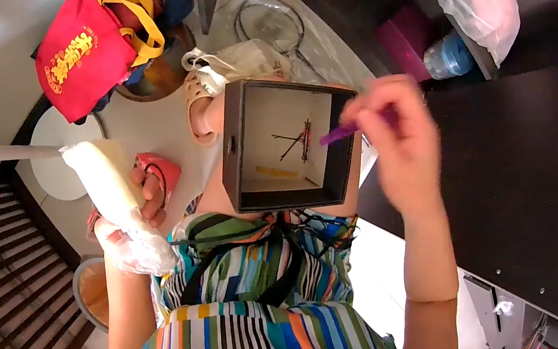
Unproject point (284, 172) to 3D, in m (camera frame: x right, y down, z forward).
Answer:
(0.009, -0.002, 0.380)

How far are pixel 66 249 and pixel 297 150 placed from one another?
857mm

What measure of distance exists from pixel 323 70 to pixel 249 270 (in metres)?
0.70

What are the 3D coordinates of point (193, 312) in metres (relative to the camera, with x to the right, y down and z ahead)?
(-0.085, 0.148, 0.237)

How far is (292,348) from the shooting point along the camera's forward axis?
8.84 inches

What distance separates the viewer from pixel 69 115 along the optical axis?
1.398ft

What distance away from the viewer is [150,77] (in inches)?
23.29

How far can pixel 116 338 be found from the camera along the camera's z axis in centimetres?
24.6

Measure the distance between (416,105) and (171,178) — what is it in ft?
2.20

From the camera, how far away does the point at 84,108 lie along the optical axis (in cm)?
42.3

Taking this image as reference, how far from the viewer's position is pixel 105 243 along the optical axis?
22.2 centimetres

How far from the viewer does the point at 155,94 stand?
687 millimetres

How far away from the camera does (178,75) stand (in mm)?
695

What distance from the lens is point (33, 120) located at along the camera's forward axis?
1.988 ft

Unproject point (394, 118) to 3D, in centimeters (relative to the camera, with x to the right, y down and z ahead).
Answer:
(8.9, -4.0, 18.1)
